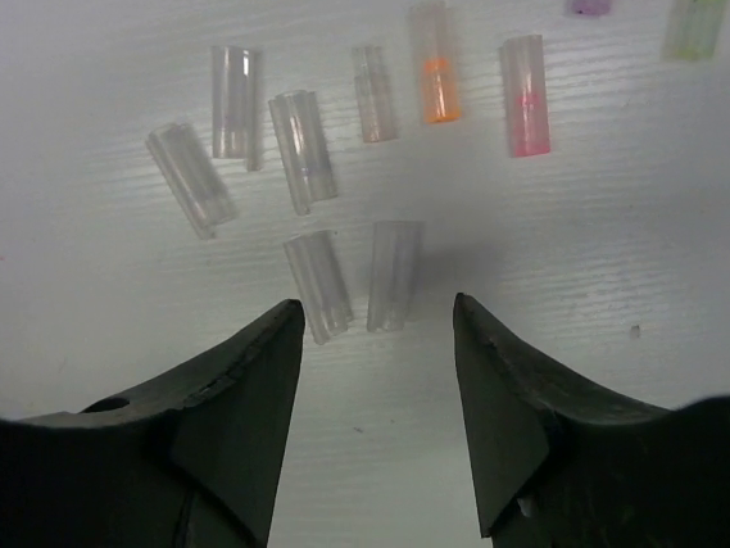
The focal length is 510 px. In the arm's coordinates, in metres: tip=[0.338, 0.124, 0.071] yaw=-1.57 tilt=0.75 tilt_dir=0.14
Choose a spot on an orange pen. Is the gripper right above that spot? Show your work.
Orange pen: pixel (431, 34)
Going straight down, the gripper lands at: (396, 278)
Error right in the picture ≈ 0.013 m
Error up in the picture ≈ 0.087 m
Picture right, in the arm's axes = (cos(yaw), sin(yaw)) = (cos(-1.57), sin(-1.57)) = (0.001, -1.000)
Picture up, in the arm's axes = (-sin(yaw), cos(yaw)) = (1.000, 0.001)
Move = error right × picture right + error up × picture up = 0.013 × (0.001, -1.000) + 0.087 × (1.000, 0.001) = (0.087, -0.013) m
Goal = tip + move = (0.338, 0.124) + (0.087, -0.013) = (0.425, 0.111) m
Length of the move = √(0.087² + (-0.013)²) = 0.088 m
Lined up (within 0.02 m)? 0.088 ≥ 0.02, so no
